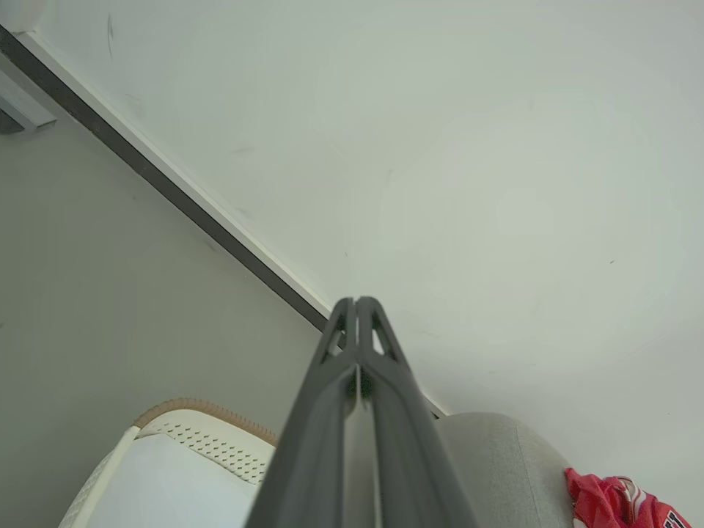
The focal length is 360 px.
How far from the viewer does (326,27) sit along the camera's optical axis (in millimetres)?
536

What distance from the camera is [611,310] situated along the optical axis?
2.450 feet

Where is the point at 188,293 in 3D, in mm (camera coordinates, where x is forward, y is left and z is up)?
(648, 299, -54)

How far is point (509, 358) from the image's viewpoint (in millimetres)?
858

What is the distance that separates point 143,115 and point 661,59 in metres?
0.829

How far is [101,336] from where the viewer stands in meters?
0.496

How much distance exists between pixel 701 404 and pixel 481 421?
0.695m

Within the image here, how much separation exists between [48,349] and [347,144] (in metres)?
0.530

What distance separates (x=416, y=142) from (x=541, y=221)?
27.6cm

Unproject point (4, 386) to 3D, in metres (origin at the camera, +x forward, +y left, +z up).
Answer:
(0.383, 0.397, -0.140)

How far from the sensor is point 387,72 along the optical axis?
1.838ft

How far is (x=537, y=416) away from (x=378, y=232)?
0.711 meters

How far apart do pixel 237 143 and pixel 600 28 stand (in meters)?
0.582

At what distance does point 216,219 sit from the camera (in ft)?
2.382

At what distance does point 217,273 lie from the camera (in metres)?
0.725

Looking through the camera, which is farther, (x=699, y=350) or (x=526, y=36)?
(x=699, y=350)

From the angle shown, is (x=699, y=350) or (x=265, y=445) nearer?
(x=265, y=445)

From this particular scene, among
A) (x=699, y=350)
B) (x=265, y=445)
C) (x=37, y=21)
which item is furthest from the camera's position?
(x=699, y=350)

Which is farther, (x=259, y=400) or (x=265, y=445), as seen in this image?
(x=259, y=400)

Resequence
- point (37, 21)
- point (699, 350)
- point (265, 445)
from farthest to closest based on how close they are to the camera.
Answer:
point (699, 350), point (37, 21), point (265, 445)

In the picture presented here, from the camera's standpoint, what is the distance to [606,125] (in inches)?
22.17

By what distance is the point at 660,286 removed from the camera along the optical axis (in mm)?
702

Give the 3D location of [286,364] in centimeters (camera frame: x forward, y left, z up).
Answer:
(73.7, 13.6, -20.9)
